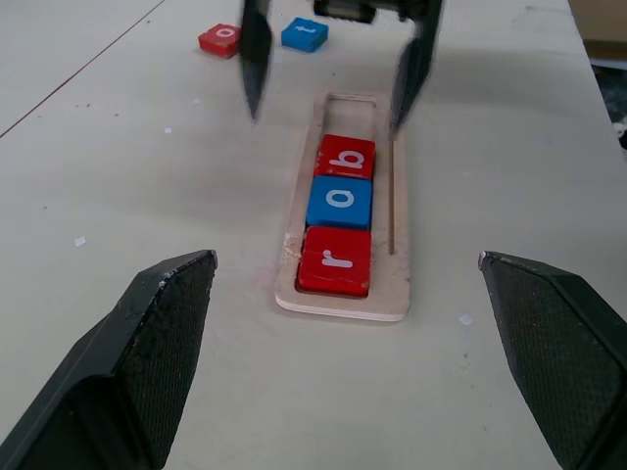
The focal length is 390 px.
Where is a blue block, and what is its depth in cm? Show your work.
Position in the image: (303, 32)
Opposite edges: (283, 29), (324, 41)
Apparent size = √((324 - 283)² + (41 - 29)²) = 43 px
Actual size ≈ 3.4 cm
Depth = focal length · actual size / apparent size = 390 · 3.4 / 43 = 30.8 cm
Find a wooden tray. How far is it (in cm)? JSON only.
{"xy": [400, 289], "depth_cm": 16.8}
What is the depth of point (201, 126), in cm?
23.4
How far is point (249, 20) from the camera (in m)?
0.194
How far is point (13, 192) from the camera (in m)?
0.196
